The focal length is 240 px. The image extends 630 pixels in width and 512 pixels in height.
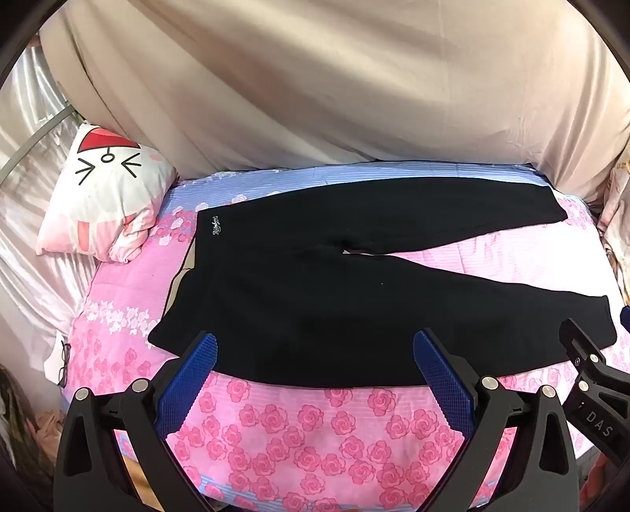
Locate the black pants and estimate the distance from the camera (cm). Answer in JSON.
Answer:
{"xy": [315, 299], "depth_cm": 36.2}

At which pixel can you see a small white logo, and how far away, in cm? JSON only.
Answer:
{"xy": [215, 225], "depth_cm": 50.4}

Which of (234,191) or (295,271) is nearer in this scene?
(295,271)

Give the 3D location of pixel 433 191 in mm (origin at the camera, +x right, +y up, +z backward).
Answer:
(245, 146, -446)

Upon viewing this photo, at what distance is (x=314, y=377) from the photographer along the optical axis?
291 millimetres

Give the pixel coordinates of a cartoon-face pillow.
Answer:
[106, 197]

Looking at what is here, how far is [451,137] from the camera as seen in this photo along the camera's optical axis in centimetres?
39.9

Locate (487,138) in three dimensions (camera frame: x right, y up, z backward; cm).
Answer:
(36.3, 26.1, -36.6)

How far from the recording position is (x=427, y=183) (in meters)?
0.459

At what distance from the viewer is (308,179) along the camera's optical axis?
55.5 cm

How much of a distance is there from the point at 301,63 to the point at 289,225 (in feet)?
1.012

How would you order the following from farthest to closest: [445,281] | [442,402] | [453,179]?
[453,179]
[445,281]
[442,402]

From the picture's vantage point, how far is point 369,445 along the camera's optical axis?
228mm

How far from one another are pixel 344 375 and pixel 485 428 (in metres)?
0.261

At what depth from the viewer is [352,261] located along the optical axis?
1.287ft

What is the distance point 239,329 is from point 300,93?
0.425 metres

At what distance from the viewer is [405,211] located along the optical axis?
1.416ft

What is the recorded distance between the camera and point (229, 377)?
30.4 centimetres

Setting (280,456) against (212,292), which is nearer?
(280,456)

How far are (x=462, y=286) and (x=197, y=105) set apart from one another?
0.630 metres
